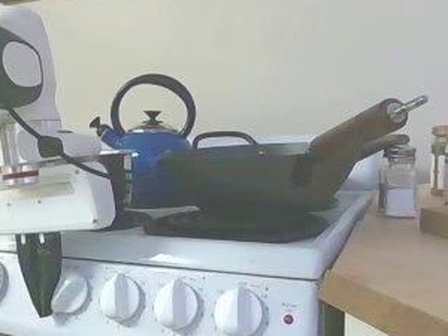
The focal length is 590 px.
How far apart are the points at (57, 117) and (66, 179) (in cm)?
7.9
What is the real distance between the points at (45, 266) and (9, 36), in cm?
25.6
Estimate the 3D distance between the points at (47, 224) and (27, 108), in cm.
13.0
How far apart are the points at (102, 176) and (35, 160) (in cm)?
7.4
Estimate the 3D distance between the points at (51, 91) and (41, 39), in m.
0.059
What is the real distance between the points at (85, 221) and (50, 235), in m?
0.058
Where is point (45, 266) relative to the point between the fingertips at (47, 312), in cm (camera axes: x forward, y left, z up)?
-1.8, -0.1, 5.6
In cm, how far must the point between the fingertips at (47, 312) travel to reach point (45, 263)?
6.3
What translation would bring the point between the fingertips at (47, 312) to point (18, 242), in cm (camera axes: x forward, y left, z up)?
-0.1, 3.3, 8.2
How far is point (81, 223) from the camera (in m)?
0.633
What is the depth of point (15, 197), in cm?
67.7
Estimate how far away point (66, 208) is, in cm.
64.1
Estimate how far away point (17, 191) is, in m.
0.677
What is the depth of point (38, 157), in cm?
63.5
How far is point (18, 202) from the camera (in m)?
0.674
